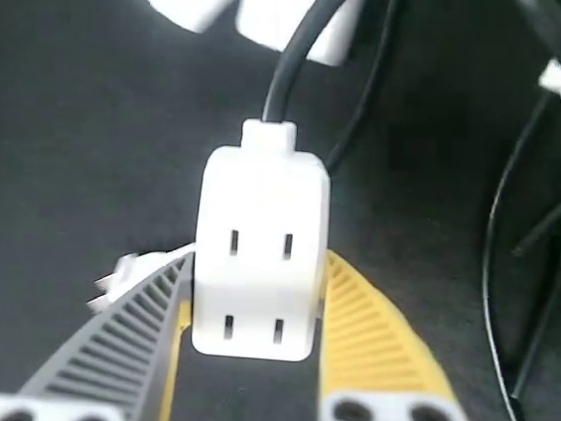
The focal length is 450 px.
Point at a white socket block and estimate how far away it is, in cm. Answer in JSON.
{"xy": [263, 207], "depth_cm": 10.8}
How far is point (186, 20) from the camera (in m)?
0.146
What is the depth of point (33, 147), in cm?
21.0
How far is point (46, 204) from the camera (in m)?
0.213
